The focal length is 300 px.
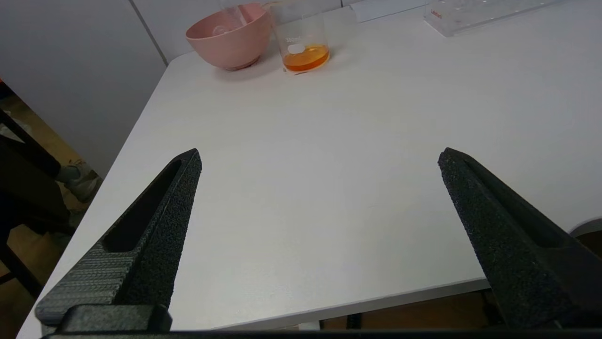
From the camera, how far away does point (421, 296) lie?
20.1 cm

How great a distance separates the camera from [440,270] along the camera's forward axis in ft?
0.671

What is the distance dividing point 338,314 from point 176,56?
65.5 centimetres

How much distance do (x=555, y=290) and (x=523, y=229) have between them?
2.0 centimetres

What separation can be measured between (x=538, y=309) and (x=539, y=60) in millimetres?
371

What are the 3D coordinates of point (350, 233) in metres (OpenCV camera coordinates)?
(0.042, 0.053, 0.243)

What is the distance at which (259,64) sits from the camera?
0.513 metres

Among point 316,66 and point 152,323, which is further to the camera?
point 316,66

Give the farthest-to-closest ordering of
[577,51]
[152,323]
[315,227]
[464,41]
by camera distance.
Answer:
[464,41]
[577,51]
[315,227]
[152,323]

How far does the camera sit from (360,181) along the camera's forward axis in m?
0.278

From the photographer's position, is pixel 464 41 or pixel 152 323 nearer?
pixel 152 323

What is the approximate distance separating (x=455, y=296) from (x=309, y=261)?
0.103m

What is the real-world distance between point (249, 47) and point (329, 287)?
0.399 meters

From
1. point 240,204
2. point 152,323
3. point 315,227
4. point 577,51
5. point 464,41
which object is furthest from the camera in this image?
point 464,41

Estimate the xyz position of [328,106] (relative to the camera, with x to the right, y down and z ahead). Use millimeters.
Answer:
(38, -75, 376)

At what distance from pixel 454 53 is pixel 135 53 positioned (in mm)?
640

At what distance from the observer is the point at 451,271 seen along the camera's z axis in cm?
20.2

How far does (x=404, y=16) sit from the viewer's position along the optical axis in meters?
0.492

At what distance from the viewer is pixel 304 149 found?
1.080 feet

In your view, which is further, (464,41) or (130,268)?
(464,41)

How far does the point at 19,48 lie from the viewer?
2.172 ft

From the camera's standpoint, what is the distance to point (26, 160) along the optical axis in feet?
3.326

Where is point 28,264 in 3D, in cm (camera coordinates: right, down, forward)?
(-123.2, 44.3, 137.4)
